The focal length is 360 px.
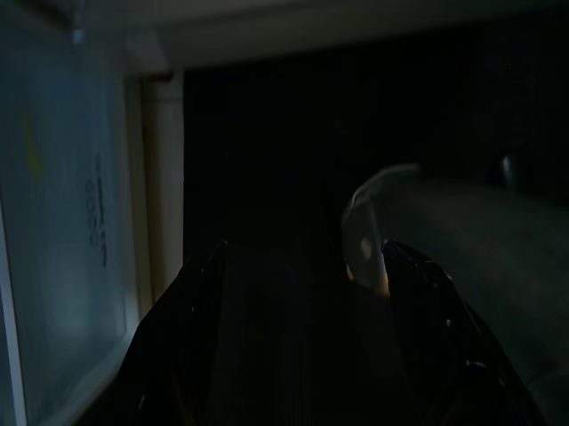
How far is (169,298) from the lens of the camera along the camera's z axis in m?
0.078

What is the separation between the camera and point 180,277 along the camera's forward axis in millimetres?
84

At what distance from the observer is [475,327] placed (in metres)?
0.070

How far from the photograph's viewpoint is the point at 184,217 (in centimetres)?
58.0

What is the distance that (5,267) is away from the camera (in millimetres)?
310

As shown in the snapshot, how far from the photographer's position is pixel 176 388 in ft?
0.211

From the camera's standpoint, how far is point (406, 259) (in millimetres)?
96

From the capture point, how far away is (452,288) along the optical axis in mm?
79
